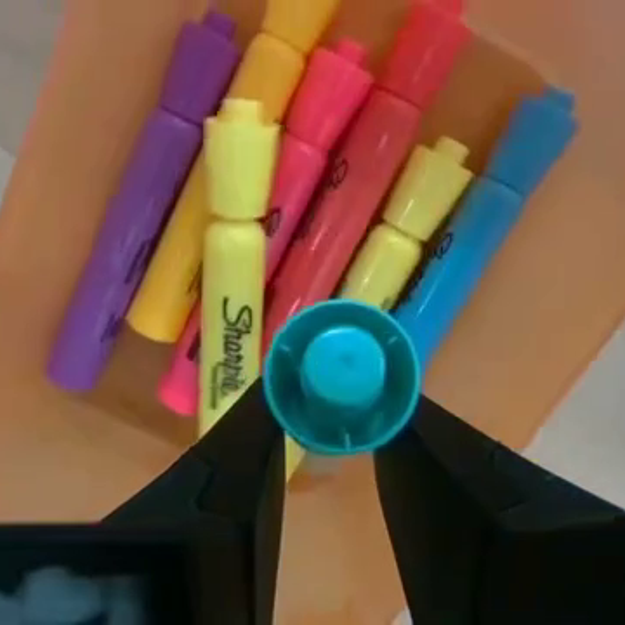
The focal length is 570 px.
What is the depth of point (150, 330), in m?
0.170
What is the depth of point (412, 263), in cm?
16.5
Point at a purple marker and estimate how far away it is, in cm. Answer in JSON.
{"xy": [207, 54], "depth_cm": 14.7}
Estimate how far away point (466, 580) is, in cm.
6.5
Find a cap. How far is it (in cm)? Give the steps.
Location: (342, 370)
Opposite edges: (280, 424), (404, 332)
Size in the image = √((404 − 280)² + (424 − 332)²) = 154 px
Physical size ≈ 2.1 cm
Depth = focal length × physical size ÷ size in the image = 570 × 2.1 ÷ 154 = 7.8 cm
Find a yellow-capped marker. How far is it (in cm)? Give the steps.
Location: (434, 179)
Opposite edges: (384, 211), (430, 236)
Size in the image = √((430 − 384)² + (236 − 211)²) = 52 px
Physical size ≈ 1.5 cm
Depth = focal length × physical size ÷ size in the image = 570 × 1.5 ÷ 52 = 16.4 cm
